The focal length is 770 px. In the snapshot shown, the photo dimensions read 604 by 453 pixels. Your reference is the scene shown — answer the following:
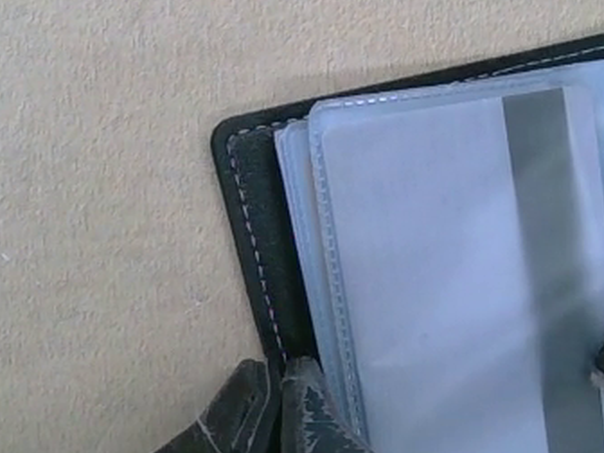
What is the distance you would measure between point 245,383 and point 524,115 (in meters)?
0.072

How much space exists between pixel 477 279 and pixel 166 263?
0.193 ft

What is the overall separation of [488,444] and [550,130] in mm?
62

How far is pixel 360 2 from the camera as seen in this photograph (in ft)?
0.487

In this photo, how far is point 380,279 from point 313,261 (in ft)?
0.042

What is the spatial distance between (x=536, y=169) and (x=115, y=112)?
0.260 feet

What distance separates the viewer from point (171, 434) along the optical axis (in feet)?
0.493

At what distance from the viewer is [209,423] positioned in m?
0.105

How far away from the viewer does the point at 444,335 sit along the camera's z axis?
0.476 ft

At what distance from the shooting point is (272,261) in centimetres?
14.6

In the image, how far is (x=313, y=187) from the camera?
14.2cm

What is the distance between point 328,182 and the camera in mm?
141

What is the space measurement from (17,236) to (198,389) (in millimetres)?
44

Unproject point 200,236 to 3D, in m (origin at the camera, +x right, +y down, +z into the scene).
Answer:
(-0.019, 0.002, 0.147)

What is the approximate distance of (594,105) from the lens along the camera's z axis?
14.8cm

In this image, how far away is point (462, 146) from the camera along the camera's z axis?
144mm

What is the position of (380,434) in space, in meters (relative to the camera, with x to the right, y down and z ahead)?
(0.015, 0.039, 0.144)

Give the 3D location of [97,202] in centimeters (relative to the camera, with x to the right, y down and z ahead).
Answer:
(-3.8, -0.4, 14.4)
